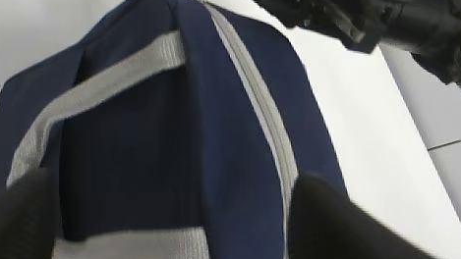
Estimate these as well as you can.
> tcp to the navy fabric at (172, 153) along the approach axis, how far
102 millimetres
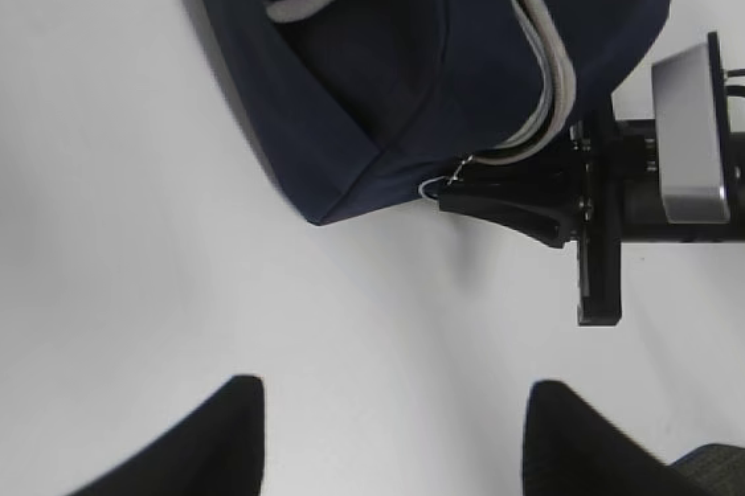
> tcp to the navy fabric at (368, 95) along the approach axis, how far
183 millimetres
